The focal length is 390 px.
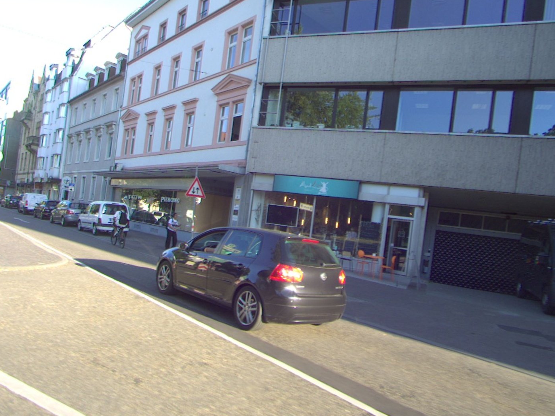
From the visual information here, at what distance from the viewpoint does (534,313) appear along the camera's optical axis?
33.3 ft

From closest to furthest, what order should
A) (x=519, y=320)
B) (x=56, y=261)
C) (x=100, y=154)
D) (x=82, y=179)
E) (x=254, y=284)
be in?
1. (x=254, y=284)
2. (x=519, y=320)
3. (x=56, y=261)
4. (x=100, y=154)
5. (x=82, y=179)

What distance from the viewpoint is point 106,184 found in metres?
33.7

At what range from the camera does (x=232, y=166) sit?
19.5 m

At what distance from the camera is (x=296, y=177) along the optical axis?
55.4 ft

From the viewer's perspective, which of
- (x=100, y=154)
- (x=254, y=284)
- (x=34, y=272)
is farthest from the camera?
(x=100, y=154)

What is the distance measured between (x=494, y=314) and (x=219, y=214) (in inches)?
616

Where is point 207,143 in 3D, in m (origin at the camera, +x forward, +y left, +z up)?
(21.57, 3.78, 3.35)

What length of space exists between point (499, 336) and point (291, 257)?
15.9 feet

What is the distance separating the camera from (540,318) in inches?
372

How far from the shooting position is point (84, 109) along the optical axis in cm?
4060

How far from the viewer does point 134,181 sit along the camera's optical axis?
91.6ft

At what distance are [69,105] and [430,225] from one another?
135 feet

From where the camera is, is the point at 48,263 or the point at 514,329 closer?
the point at 514,329

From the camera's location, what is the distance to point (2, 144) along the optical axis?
3108 inches

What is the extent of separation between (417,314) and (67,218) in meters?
22.2

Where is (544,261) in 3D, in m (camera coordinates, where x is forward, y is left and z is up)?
(10.42, -7.22, -1.39)

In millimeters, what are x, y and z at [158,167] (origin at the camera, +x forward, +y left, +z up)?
(25656, 7699, 2497)

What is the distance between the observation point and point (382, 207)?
15933 mm

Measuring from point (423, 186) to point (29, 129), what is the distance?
6201 cm

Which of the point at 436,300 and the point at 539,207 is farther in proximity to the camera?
the point at 539,207

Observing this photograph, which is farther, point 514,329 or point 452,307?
point 452,307

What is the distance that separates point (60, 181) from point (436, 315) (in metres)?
44.5
